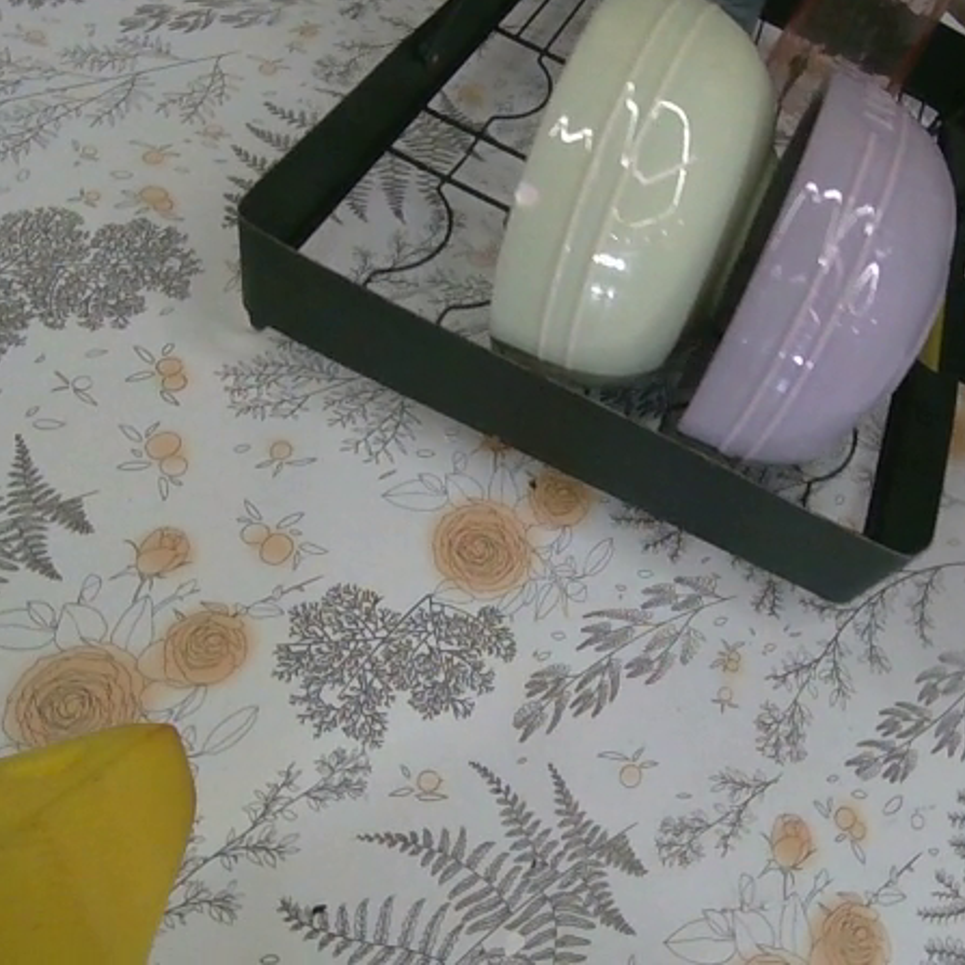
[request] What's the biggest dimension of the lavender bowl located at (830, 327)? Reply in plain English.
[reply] I'd guess 12.7 centimetres.
